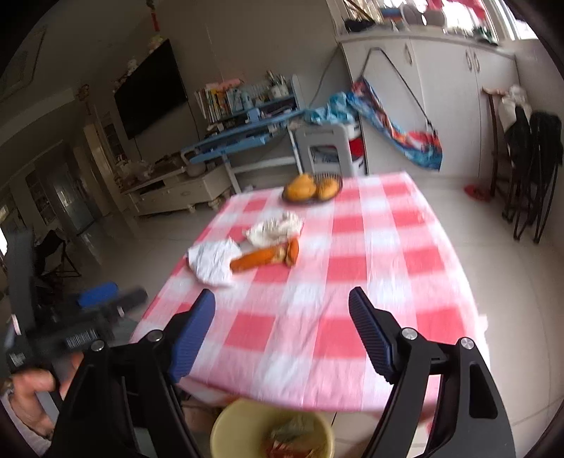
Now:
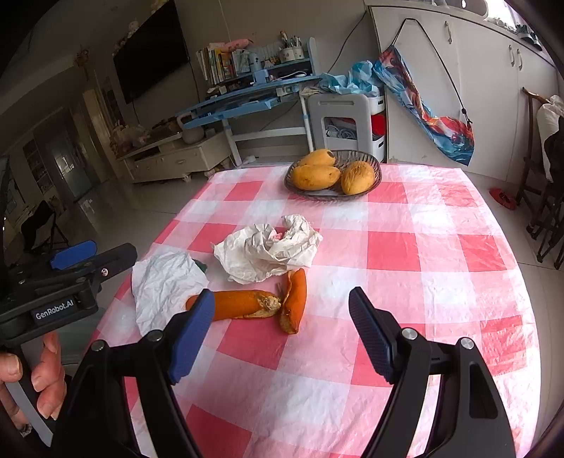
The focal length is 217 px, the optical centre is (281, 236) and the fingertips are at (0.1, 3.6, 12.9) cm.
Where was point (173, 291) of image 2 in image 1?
[222, 256]
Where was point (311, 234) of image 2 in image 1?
[299, 219]
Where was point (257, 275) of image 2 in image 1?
[271, 243]
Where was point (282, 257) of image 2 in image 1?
[284, 232]
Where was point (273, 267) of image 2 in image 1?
[279, 238]
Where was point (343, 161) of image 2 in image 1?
[319, 179]
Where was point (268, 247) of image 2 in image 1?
[276, 228]
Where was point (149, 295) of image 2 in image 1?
[206, 260]
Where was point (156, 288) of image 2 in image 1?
[210, 256]
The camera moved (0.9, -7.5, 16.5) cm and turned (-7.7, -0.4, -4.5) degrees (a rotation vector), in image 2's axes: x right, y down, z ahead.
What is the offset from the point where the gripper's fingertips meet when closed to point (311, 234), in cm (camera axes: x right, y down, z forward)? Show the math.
In image 1: (299, 219)
Lens distortion: small
Without the rotation = (299, 219) rotated by (7.7, 0.4, 4.5) degrees = (303, 191)
Shift in y = 191 - 234 = -43 px
Pixels from centre = 191 - 236 = -45 px
Depth = (focal length * move down - pixels from centre * move ahead) / shift = (217 * (-7.5) - (-45) * 16.5) / (-43) = (-1627.5 - (-742.5)) / (-43) = -885 / (-43) = 20.6 cm
Right of the camera = (x - centre x) * depth / focal length = (311 - 281) * 20.6 / 217 = 2.8 cm
Down from the camera = (y - centre y) * depth / focal length = (234 - 236) * 20.6 / 217 = -0.2 cm
From the fingertips = (right, down, depth) - fingertips = (2.8, -0.2, 20.6) - (0.1, 3.6, 12.9) = (2.7, -3.8, 7.7) cm
Is that point where the fingertips would close? no
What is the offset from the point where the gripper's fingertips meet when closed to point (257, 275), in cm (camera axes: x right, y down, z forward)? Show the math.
In image 1: (271, 243)
Lens distortion: small
Without the rotation = (271, 243) rotated by (7.7, 0.4, 4.5) degrees = (273, 213)
Shift in y = 213 - 275 = -62 px
Pixels from centre = 213 - 236 = -23 px
Depth = (focal length * move down - pixels from centre * move ahead) / shift = (217 * (-7.5) - (-23) * 16.5) / (-62) = (-1627.5 - (-379.5)) / (-62) = -1248 / (-62) = 20.1 cm
Right of the camera = (x - centre x) * depth / focal length = (257 - 281) * 20.1 / 217 = -2.2 cm
Down from the camera = (y - centre y) * depth / focal length = (275 - 236) * 20.1 / 217 = 3.6 cm
From the fingertips = (right, down, depth) - fingertips = (-2.2, 3.6, 20.1) - (0.1, 3.6, 12.9) = (-2.3, 0.0, 7.2) cm
Is that point where the fingertips would close? no
